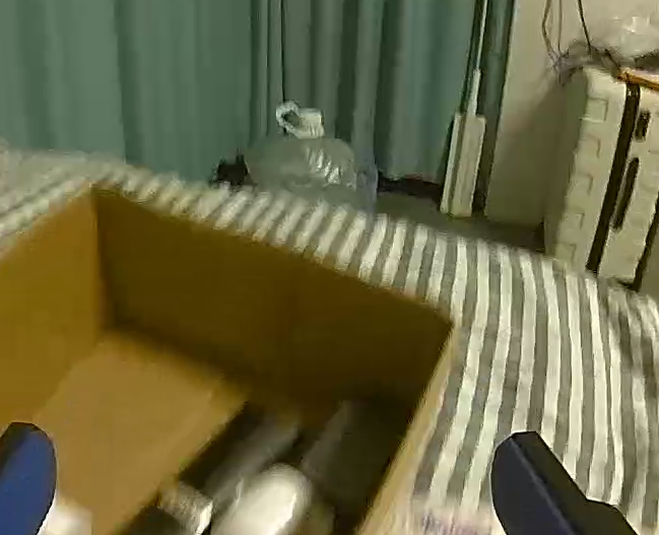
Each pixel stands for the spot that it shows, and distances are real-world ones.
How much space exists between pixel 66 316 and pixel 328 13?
2019mm

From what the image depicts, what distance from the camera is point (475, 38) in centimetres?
203.1

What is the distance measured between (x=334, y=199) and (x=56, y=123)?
753 millimetres

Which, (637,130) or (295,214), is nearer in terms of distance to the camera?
(295,214)

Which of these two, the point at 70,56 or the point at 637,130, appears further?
the point at 637,130

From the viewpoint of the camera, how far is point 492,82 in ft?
6.70

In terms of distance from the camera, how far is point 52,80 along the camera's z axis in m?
1.32

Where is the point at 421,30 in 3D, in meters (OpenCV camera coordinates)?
(0.332, -0.820, 2.061)

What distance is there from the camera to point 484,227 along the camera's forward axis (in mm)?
2178

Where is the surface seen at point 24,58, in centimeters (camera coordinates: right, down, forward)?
(-68.3, -47.7, 124.2)

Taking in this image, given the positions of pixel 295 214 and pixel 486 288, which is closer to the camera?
pixel 486 288

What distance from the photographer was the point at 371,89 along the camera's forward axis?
222.3 centimetres

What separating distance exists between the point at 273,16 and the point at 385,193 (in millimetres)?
781

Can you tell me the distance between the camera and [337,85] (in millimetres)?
2274

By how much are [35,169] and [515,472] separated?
2.018ft

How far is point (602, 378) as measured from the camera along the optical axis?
0.40 metres

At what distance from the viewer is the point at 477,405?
38.0 centimetres

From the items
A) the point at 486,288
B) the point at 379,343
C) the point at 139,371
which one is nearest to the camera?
the point at 379,343

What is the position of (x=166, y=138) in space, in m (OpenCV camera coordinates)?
(-0.495, -0.394, 1.837)

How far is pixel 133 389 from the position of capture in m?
0.37

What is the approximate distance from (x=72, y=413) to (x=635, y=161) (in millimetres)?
1596

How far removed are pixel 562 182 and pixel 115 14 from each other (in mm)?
1335

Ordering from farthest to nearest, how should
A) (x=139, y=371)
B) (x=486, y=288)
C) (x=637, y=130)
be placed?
(x=637, y=130)
(x=486, y=288)
(x=139, y=371)
